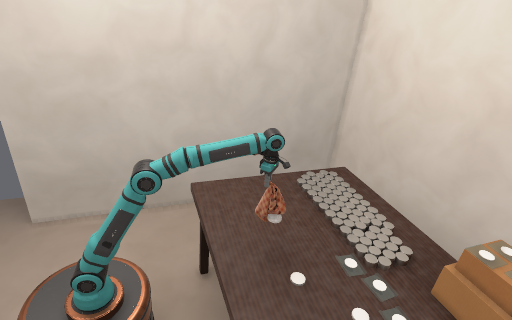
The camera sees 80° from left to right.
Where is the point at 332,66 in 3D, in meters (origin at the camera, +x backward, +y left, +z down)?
(-2.873, -0.718, -0.877)

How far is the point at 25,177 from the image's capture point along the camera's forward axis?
2399 mm

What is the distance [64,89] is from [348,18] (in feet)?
7.776

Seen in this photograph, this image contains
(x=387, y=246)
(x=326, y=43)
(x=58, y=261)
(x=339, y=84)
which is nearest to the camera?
(x=387, y=246)

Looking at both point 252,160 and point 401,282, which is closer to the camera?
point 401,282

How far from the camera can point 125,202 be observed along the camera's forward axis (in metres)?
1.253

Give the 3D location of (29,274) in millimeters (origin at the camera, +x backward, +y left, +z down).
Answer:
(-2145, 1586, 802)

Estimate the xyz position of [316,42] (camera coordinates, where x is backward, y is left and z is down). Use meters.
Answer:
(-2.705, -0.534, -1.038)

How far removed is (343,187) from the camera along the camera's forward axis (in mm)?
2090

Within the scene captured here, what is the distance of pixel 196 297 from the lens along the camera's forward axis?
2.109 meters

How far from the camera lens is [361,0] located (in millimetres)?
2666

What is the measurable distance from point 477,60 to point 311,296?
5.659 feet

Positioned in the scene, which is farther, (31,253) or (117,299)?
(31,253)

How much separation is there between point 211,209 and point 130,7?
1507 mm

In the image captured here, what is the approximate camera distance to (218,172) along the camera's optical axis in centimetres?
299.1

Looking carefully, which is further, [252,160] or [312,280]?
[252,160]

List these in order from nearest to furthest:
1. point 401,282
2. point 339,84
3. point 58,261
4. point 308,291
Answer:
1. point 308,291
2. point 401,282
3. point 58,261
4. point 339,84

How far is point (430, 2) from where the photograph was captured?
2133 mm

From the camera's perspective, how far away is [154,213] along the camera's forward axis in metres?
2.853

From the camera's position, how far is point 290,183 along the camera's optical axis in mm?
2132

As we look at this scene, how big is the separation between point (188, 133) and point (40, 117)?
3.559 ft

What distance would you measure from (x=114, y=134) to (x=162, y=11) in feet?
3.349

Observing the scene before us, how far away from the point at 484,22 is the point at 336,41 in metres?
1.167
